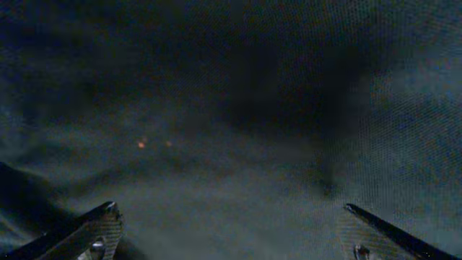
For this frame, decide whether the end effector is aligned with the grey garment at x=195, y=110 to within 2.2 cm. (Y/N)
Answer: N.
After a 3 cm push forward along its pointing axis, is the end effector still shy of the grey garment? (Y/N)
Answer: Y.
